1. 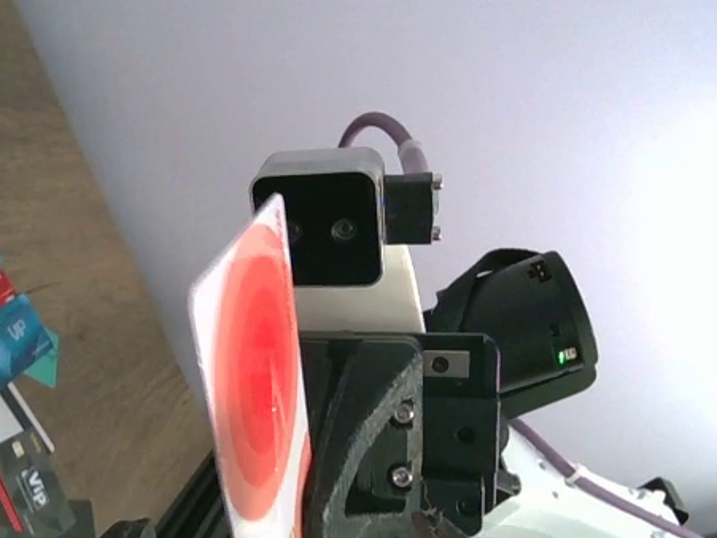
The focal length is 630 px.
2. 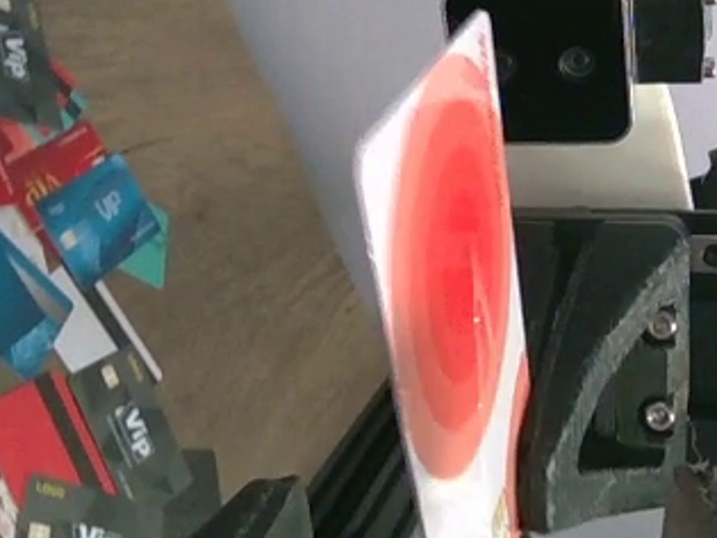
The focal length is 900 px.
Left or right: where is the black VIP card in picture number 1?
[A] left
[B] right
A

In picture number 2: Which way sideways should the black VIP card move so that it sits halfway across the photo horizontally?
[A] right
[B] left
A

